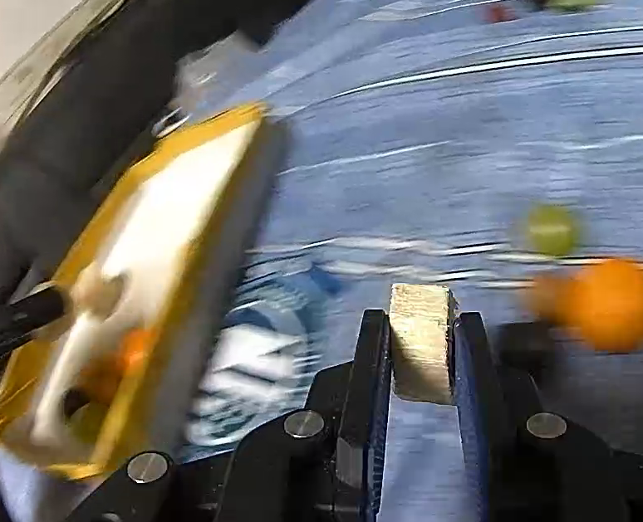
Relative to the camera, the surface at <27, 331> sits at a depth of 25.8 centimeters.
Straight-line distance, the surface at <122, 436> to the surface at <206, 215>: 14.1 centimeters.
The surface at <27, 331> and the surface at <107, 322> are 12.6 centimeters apart.
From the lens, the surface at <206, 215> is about 30.6 centimeters away.
